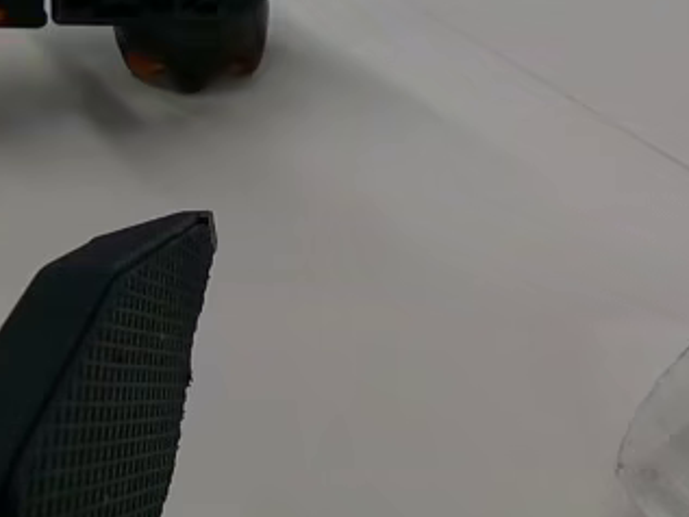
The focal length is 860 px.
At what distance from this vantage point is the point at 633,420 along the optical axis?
7.96 inches

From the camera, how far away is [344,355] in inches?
8.63

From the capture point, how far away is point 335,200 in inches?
10.64

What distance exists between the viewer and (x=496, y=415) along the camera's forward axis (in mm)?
204

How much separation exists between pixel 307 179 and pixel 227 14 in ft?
0.23

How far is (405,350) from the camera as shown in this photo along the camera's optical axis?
22.1cm

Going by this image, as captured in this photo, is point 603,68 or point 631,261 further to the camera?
point 603,68

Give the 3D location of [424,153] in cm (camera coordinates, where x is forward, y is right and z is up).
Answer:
(29.4, 2.8, 3.6)

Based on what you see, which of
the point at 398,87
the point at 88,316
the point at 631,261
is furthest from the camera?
the point at 398,87

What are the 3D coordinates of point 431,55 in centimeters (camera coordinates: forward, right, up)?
(35.5, 3.7, 8.6)

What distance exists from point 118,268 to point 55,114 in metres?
0.24

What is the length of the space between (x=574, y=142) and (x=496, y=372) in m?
0.12

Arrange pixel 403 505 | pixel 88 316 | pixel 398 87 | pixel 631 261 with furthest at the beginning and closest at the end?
pixel 398 87, pixel 631 261, pixel 403 505, pixel 88 316

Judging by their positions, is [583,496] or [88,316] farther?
[583,496]

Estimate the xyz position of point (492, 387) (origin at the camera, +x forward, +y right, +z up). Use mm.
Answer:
(212, 36, -31)

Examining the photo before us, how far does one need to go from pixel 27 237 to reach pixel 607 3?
299 mm

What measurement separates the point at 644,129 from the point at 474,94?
6.6cm

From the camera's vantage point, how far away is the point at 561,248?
0.841 ft

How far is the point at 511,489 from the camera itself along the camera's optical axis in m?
0.19

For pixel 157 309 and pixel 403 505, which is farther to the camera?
pixel 403 505

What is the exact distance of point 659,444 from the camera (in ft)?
0.65

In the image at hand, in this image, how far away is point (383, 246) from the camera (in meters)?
0.25

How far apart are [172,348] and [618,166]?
235 mm
